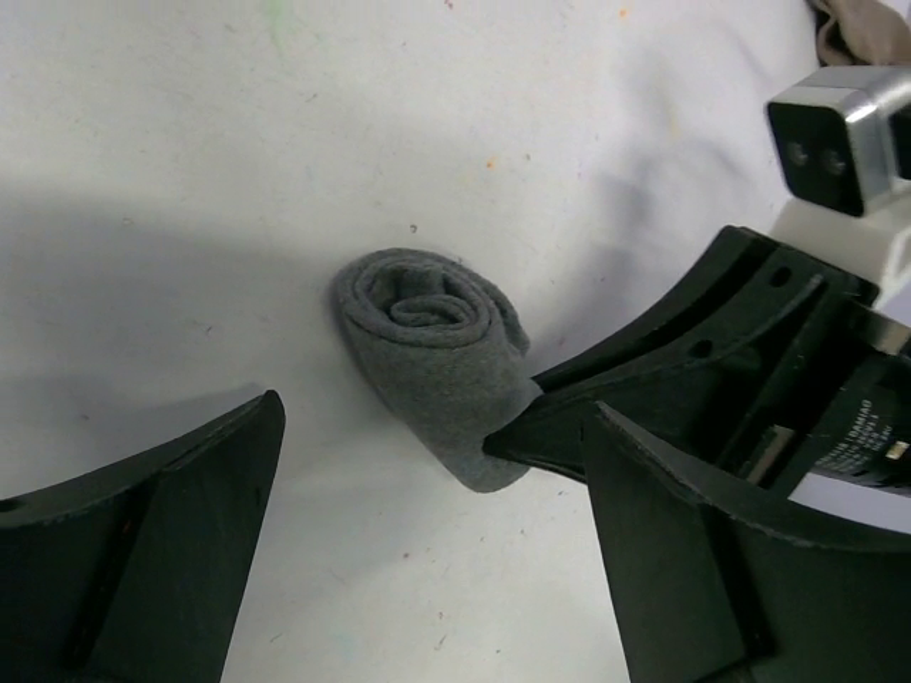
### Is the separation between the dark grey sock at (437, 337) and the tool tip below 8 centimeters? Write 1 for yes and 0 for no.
1

